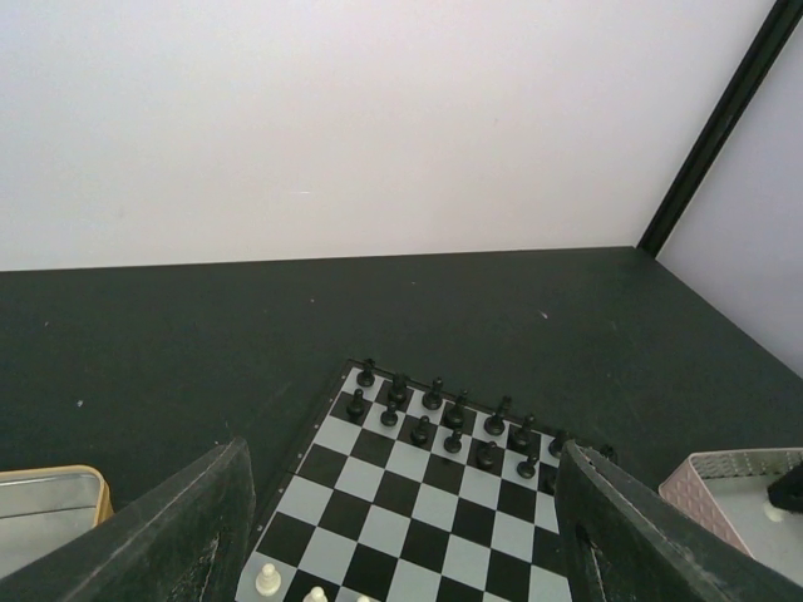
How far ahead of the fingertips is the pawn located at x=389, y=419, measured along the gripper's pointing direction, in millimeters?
Approximately 276 millimeters.
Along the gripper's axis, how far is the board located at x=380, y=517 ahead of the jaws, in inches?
Roughly 7.5 inches ahead of the tips.
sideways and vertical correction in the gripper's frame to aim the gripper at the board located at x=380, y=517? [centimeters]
You'd move 2.0 centimeters to the left and 23.1 centimeters down.
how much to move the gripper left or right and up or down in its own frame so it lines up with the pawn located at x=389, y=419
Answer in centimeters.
The in-plane displacement from the gripper axis to the pawn located at x=389, y=419 amounts to 1.7 centimeters to the left and 20.8 centimeters down.
